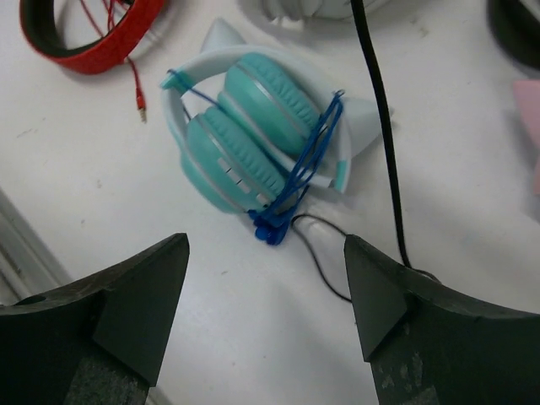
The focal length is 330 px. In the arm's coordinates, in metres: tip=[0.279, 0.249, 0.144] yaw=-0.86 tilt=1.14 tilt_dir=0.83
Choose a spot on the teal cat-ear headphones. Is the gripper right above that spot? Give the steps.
Teal cat-ear headphones: pixel (263, 120)
Going straight down, the gripper lands at: (309, 262)
Gap right in the picture ≈ -0.019 m
Gap up in the picture ≈ 0.091 m
Picture right, in the arm's axes = (cos(yaw), sin(yaw)) = (cos(-0.86), sin(-0.86)) = (0.652, -0.758)
Picture up, in the arm's axes = (-sin(yaw), cos(yaw)) = (0.758, 0.652)
Move = gap right × picture right + gap up × picture up = -0.019 × (0.652, -0.758) + 0.091 × (0.758, 0.652) = (0.057, 0.074) m
Target = tip + move = (0.279, 0.249) + (0.057, 0.074) = (0.336, 0.323) m
Length of the move = √(0.057² + 0.074²) = 0.093 m
Lined up (within 0.02 m)? 0.093 ≥ 0.02, so no
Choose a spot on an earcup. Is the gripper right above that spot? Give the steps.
Earcup: pixel (278, 111)
Going straight down, the gripper lands at: (309, 262)
Gap right in the picture ≈ -0.007 m
Gap up in the picture ≈ 0.096 m
Picture right, in the arm's axes = (cos(yaw), sin(yaw)) = (cos(-0.86), sin(-0.86)) = (0.652, -0.758)
Picture up, in the arm's axes = (-sin(yaw), cos(yaw)) = (0.758, 0.652)
Move = gap right × picture right + gap up × picture up = -0.007 × (0.652, -0.758) + 0.096 × (0.758, 0.652) = (0.068, 0.068) m
Target = tip + move = (0.279, 0.249) + (0.068, 0.068) = (0.347, 0.317) m
Length of the move = √(0.068² + 0.068²) = 0.096 m
Lined up (within 0.02 m)? 0.096 ≥ 0.02, so no
